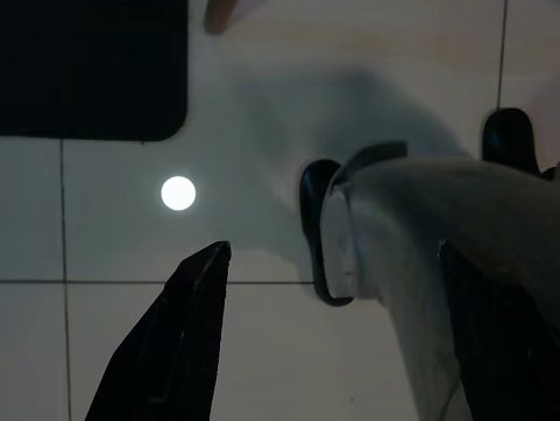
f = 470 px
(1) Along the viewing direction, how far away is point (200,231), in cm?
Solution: Roughly 57.9 cm from the viewpoint.
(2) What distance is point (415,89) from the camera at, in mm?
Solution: 585 mm from the camera.
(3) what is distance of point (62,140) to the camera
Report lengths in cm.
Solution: 54.9 cm or so.
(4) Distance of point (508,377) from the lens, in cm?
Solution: Looks like 7.9 cm.
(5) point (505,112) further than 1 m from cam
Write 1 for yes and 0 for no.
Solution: 0
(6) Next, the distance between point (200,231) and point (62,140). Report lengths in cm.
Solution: 19.5 cm
